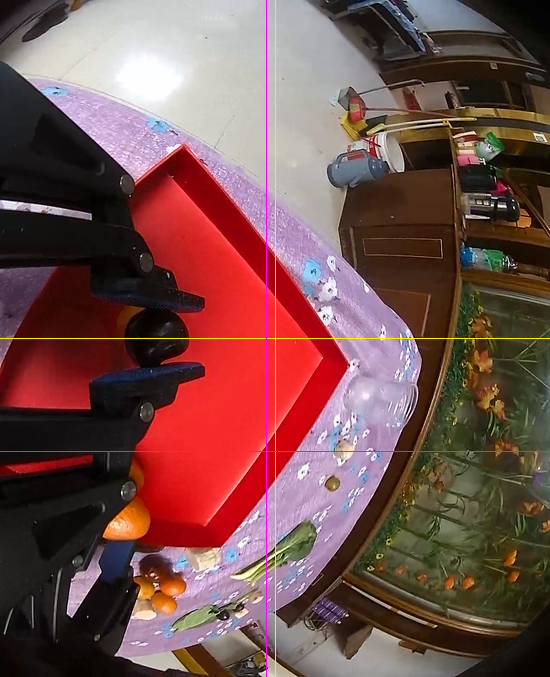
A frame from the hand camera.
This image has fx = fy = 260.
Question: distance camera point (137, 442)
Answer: 0.071 m.

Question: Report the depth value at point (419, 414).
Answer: Estimated at 1.035 m.

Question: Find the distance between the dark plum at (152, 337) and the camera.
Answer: Around 0.098 m.

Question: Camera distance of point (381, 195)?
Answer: I'd say 1.248 m.

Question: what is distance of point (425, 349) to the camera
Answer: It's roughly 1.092 m from the lens.

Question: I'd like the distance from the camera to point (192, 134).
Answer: Point (192, 134) sits about 0.793 m away.

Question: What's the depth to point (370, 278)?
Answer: Depth: 1.401 m.

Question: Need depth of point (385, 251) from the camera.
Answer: Maybe 1.298 m.

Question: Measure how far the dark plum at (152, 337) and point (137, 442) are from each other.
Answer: I'd say 0.043 m.

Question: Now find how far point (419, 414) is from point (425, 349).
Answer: 0.317 m or so.

